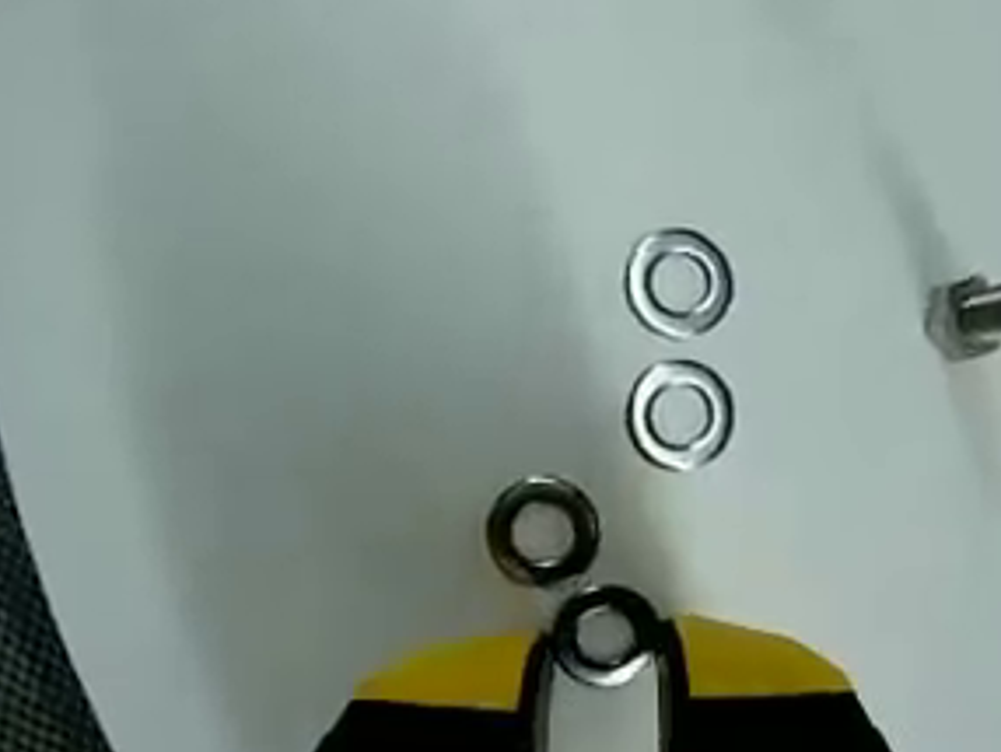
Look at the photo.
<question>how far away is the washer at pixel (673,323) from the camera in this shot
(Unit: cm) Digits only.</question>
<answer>13.4</answer>
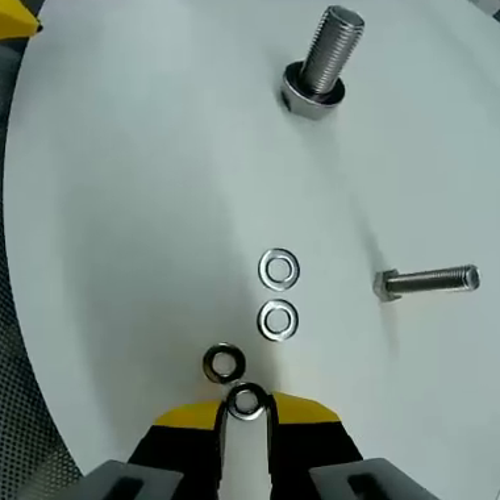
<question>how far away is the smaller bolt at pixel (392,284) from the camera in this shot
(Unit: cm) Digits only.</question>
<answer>12.3</answer>
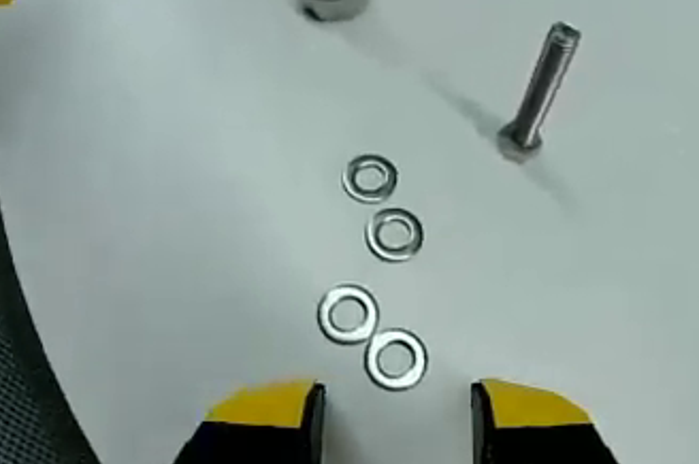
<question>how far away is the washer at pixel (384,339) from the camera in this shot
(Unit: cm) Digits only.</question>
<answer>13.7</answer>
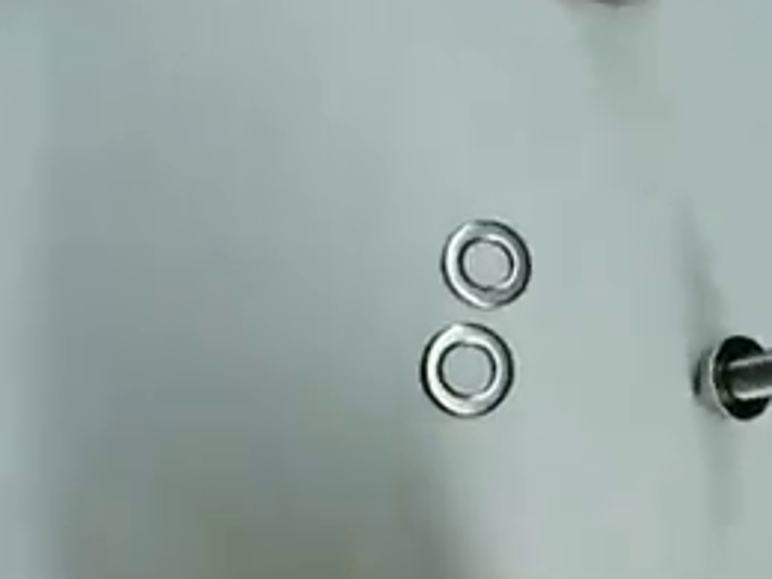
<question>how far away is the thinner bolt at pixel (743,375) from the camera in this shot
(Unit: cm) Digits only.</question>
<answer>12.0</answer>
